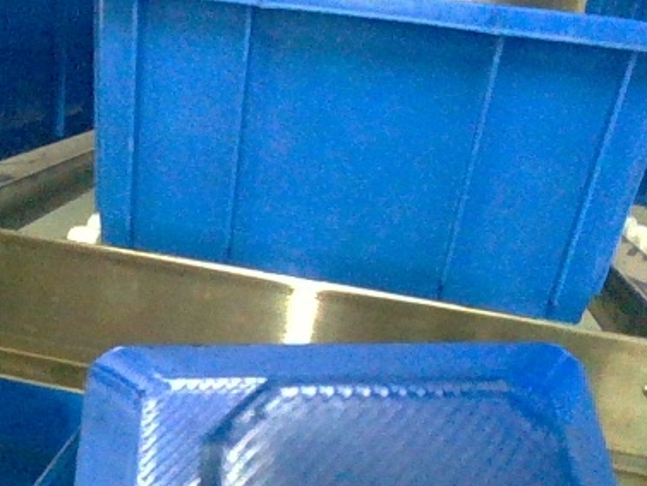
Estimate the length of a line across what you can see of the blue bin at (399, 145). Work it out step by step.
True span ≈ 30.8 cm
Endpoints: (99, 108), (640, 176)
Span in the image = √((640 − 99)² + (176 − 108)²) = 545 px
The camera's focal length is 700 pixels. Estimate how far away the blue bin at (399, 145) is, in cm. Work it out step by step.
Depth = focal length × true span ÷ span in the image = 700 × 30.8 ÷ 545 = 39.6 cm
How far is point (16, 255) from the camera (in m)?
0.41
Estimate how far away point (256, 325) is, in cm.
38.8
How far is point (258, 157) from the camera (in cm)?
40.5
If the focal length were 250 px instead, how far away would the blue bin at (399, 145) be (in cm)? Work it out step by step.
Depth = focal length × true span ÷ span in the image = 250 × 30.8 ÷ 545 = 14.1 cm
